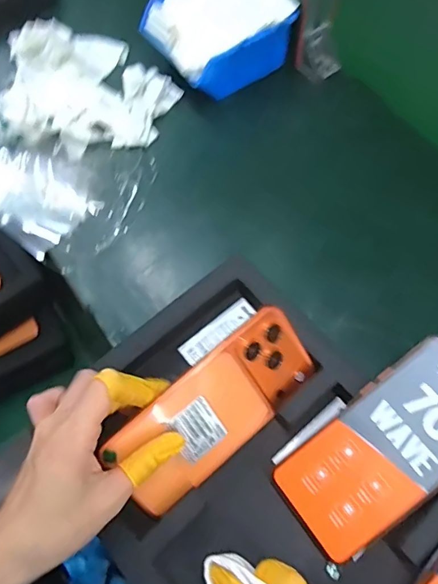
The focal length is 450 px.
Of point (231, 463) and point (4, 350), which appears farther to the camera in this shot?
point (4, 350)

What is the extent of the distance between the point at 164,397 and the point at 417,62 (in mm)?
753

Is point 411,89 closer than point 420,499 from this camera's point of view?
No

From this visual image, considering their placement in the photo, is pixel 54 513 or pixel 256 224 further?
pixel 256 224

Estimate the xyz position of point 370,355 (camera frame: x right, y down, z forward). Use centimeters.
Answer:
(12.9, 5.3, 38.7)

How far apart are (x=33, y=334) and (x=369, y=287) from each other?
42.7cm

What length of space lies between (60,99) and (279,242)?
0.966 ft

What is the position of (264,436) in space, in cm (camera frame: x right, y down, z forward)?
(3.4, 11.0, 35.0)

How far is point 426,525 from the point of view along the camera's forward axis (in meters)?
0.31

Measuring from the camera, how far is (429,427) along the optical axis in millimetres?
317

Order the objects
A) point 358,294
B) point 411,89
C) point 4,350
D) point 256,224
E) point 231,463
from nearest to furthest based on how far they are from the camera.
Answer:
point 231,463
point 358,294
point 256,224
point 4,350
point 411,89

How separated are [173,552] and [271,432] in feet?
0.35

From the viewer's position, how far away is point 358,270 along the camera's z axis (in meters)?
0.41

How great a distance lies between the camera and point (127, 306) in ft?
1.37

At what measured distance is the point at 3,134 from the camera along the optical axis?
1.549 feet

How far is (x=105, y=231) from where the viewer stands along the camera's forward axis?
43.8 cm

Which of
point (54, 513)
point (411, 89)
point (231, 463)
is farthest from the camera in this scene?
point (411, 89)

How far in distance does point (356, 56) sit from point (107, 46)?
48.3 centimetres

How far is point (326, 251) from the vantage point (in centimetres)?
42.3

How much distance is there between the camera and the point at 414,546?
306 mm

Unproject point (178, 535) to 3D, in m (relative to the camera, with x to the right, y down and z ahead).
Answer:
(-0.027, 0.165, 0.313)

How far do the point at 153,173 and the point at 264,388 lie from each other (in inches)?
9.84

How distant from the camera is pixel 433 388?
12.65 inches
